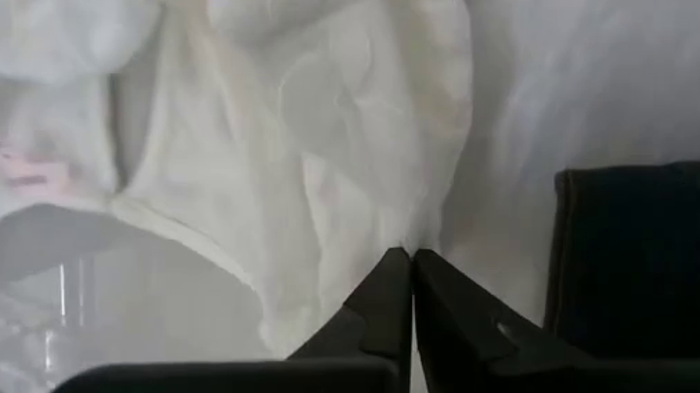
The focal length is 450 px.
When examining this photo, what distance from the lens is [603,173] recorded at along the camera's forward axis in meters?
0.10

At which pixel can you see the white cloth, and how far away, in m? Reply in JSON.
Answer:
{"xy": [311, 148], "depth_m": 0.141}

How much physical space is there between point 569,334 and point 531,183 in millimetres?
42

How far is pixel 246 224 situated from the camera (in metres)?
0.16

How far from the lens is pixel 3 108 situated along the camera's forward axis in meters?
0.18

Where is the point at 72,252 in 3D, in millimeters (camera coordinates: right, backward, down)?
(-120, -198, 24)

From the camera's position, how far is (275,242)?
0.15m

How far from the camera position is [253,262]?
0.525ft

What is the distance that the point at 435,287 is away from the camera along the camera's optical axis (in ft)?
0.27

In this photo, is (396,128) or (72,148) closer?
(396,128)

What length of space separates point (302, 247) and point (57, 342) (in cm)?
14.7

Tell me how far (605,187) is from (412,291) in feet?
0.16

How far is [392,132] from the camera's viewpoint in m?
0.13

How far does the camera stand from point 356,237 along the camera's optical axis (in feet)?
0.46

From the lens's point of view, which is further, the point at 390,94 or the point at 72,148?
the point at 72,148

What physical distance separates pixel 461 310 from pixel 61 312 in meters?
0.21

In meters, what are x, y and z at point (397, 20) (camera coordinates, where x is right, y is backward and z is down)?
(0.013, -0.123, -0.049)
